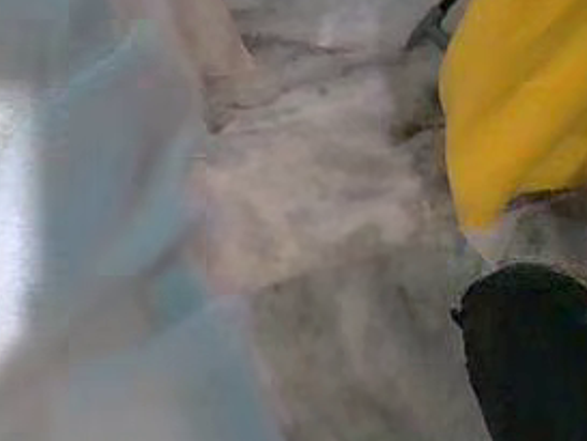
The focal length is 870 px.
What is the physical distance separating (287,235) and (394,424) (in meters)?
0.234

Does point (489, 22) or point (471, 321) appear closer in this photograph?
point (471, 321)

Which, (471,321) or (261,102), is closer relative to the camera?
(471,321)

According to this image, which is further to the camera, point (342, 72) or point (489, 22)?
point (342, 72)

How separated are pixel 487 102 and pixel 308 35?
14.03 inches

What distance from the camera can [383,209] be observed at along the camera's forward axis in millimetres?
1070

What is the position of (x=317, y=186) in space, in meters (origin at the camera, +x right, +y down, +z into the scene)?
(0.024, -0.040, 1.046)

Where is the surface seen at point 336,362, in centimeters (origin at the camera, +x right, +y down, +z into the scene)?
(4.3, 15.2, 94.8)

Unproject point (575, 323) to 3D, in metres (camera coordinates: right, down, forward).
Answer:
(0.026, 0.010, 0.089)

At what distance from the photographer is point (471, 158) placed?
0.925 metres

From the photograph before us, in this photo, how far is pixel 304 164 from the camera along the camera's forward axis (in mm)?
1055

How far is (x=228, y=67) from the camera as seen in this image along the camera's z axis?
107.8cm

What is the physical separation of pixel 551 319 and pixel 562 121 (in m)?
0.811

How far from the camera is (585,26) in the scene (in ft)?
2.593

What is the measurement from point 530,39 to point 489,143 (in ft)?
0.421

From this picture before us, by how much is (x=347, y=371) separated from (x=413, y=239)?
7.85 inches

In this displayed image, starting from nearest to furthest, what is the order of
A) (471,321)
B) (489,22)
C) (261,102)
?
(471,321) < (489,22) < (261,102)

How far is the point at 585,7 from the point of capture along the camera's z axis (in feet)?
2.535

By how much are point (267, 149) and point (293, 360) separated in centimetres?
25.9

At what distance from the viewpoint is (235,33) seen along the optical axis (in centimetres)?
111.0

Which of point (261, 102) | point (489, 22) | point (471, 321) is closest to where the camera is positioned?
point (471, 321)

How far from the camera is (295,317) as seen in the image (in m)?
0.953

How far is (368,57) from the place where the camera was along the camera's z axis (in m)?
1.185
